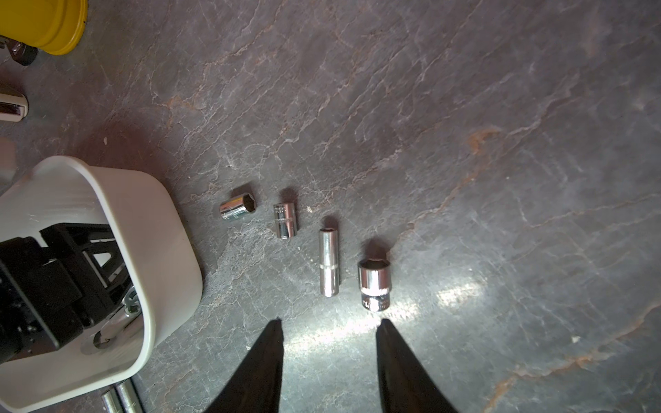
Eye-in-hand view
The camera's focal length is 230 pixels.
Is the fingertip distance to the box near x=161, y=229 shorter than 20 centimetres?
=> Yep
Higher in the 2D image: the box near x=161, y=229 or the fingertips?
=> The box near x=161, y=229
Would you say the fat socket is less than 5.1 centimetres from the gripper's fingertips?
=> Nope
